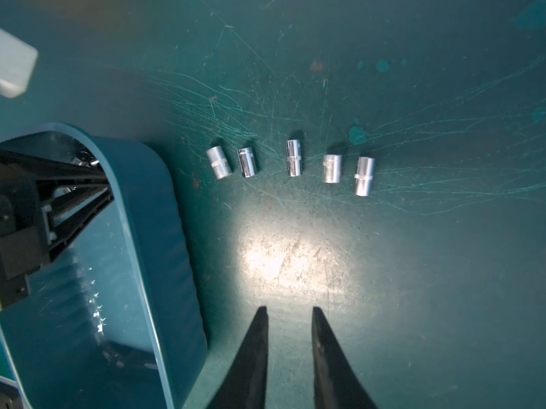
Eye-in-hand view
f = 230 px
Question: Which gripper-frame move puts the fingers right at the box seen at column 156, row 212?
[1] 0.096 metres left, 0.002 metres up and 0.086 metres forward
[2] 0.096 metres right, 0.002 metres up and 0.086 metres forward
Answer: [1] 0.096 metres left, 0.002 metres up and 0.086 metres forward

